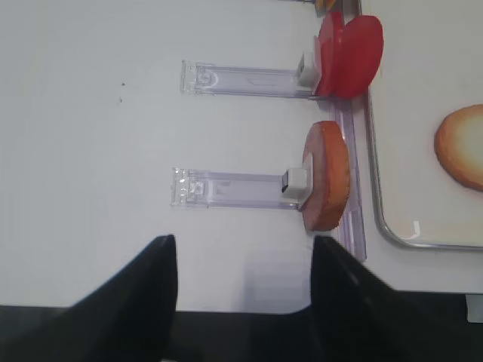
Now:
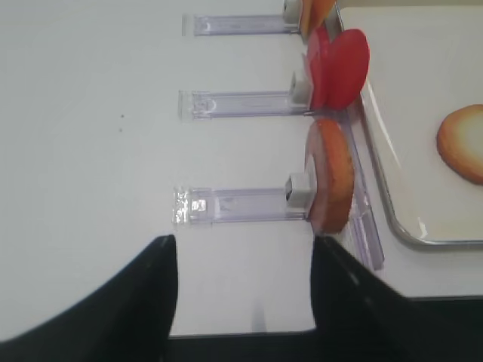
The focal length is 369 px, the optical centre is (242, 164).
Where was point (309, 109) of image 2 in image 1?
[314, 94]
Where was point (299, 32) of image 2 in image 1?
[314, 1]
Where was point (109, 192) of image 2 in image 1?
[108, 166]
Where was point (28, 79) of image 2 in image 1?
[23, 33]
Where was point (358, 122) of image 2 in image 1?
[361, 113]
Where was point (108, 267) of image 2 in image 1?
[106, 242]
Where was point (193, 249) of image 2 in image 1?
[188, 230]
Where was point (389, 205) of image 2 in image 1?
[379, 202]
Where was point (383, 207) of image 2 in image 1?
[373, 203]
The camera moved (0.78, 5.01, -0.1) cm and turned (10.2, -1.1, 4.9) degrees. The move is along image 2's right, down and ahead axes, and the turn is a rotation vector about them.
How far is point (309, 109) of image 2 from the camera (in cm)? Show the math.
Same point in image 1: (314, 94)
Lens distortion: small
Corrected for the turn = (314, 94) rotated by (-10.2, 1.1, -4.9) degrees = (317, 154)
Shift in y = 154 - 109 = 45 px
Pixels from centre = 154 - 164 = -10 px
Depth = (focal length × move down - pixels from centre × move ahead) / shift = (369 × 5.01 - (-10) × (-0.1)) / 45 = (1848.69 - 1) / 45 = 1847.69 / 45 = 41.1 cm
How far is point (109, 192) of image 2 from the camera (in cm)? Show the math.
Same point in image 1: (108, 166)
Lens distortion: small
Corrected for the turn = (108, 166) rotated by (-10.2, 1.1, -4.9) degrees = (117, 244)
Shift in y = 244 - 192 = 52 px
Pixels from centre = 244 - 164 = 80 px
Depth = (focal length × move down - pixels from centre × move ahead) / shift = (369 × 5.01 - 80 × (-0.1)) / 52 = (1848.69 - (-8)) / 52 = 1856.69 / 52 = 35.7 cm
